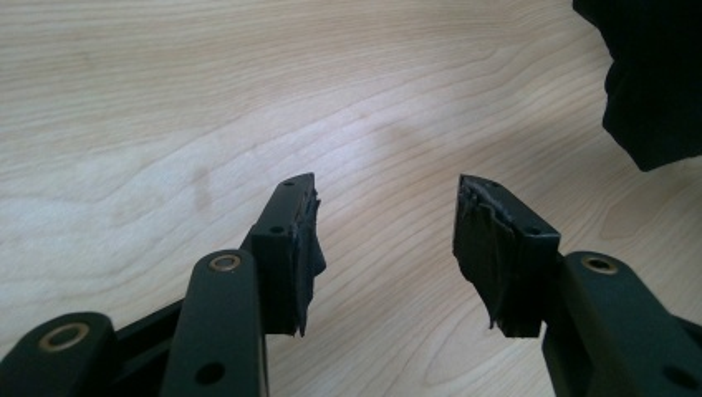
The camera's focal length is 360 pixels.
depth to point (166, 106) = 13.5 centimetres
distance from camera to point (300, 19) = 16.8 centimetres
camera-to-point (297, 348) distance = 13.3 centimetres
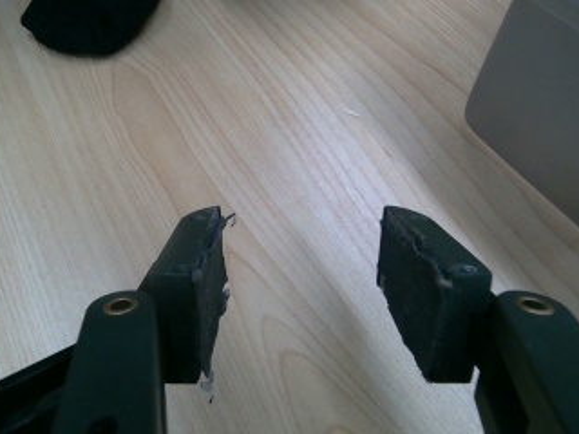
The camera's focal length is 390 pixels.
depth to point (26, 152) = 19.2 centimetres
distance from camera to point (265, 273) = 15.9 centimetres
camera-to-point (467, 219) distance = 16.0 centimetres
